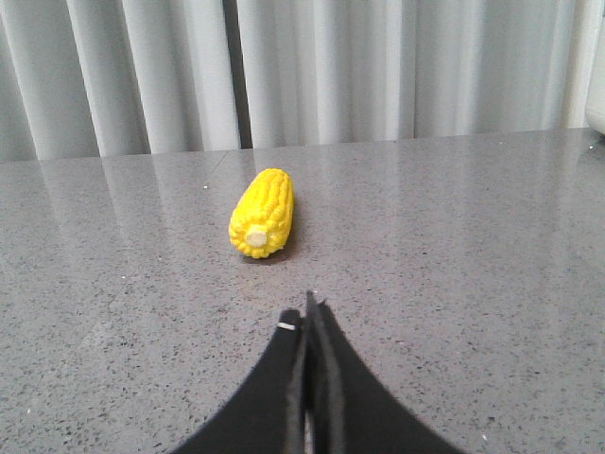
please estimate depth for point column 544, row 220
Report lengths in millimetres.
About 416 millimetres.
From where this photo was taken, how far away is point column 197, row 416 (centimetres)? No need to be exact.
Somewhere near 23 centimetres.
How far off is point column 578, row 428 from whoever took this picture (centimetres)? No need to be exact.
I'd estimate 21 centimetres.
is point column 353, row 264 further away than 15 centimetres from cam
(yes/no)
Yes
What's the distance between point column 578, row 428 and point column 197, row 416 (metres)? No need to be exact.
About 0.18 metres, straight-line.
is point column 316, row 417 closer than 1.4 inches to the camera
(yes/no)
No
